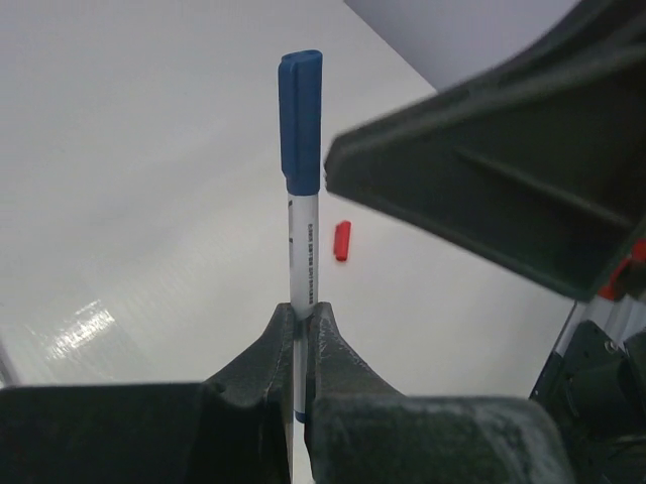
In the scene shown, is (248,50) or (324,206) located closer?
(324,206)

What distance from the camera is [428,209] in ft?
0.358

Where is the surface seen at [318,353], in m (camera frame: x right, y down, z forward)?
(-0.002, 0.027, 0.097)

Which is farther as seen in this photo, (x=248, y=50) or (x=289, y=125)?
(x=248, y=50)

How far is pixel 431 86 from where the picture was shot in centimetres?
58.6

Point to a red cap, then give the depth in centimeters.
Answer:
(342, 241), 37.5 centimeters

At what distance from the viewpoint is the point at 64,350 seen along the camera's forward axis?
0.258 meters

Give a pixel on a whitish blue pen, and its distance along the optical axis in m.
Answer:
[304, 253], 0.128 m

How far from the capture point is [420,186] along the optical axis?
10.7cm

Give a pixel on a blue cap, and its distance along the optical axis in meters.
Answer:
[301, 121], 0.109 meters

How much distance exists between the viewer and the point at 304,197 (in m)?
0.121

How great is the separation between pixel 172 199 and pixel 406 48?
1.557ft

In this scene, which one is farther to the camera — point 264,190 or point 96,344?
point 264,190

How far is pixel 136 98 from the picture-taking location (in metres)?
0.378

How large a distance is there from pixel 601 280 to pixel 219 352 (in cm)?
25.3

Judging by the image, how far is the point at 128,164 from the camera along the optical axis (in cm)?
34.1

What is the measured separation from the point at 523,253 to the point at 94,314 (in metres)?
0.279

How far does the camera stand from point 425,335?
0.368m

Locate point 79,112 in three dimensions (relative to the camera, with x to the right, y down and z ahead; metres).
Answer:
(-0.223, -0.119, 0.348)

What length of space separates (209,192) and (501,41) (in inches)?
17.92
